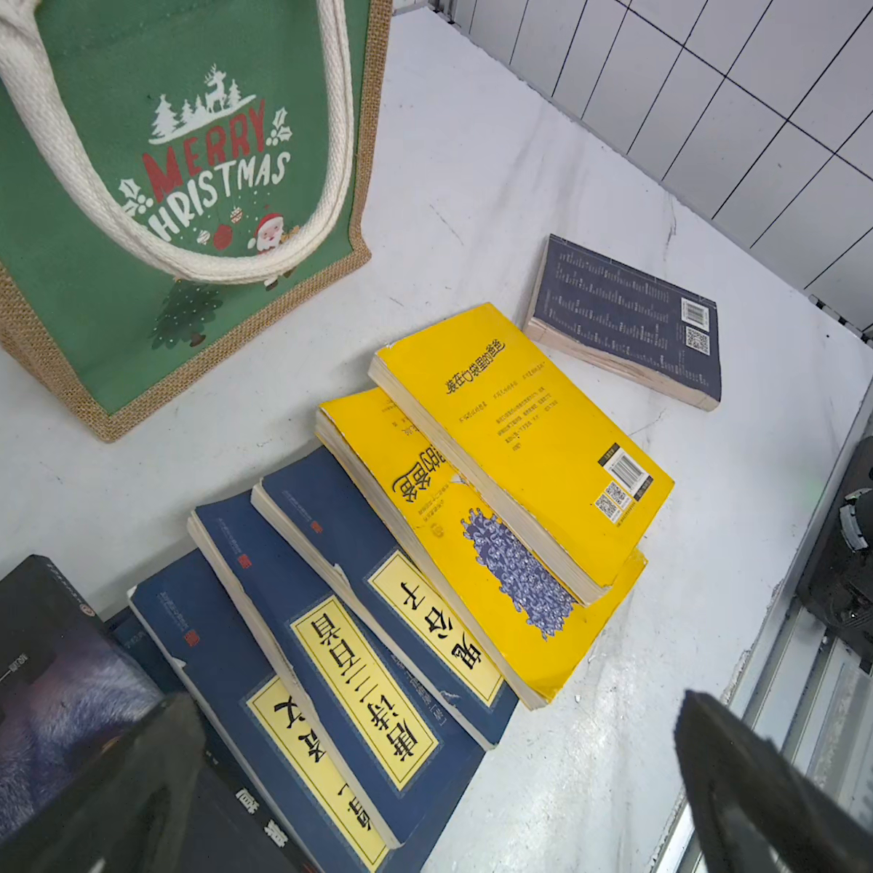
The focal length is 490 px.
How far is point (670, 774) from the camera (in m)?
0.30
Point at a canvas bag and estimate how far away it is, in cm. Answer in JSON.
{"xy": [119, 158], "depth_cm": 21.7}
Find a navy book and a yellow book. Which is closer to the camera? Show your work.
Navy book: pixel (609, 313), depth ≈ 45.1 cm
Yellow book: pixel (565, 477), depth ≈ 33.5 cm
Compare the depths: 33.5 < 45.1
Answer: yellow book
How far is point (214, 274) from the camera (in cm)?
22.7
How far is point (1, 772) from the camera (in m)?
0.21
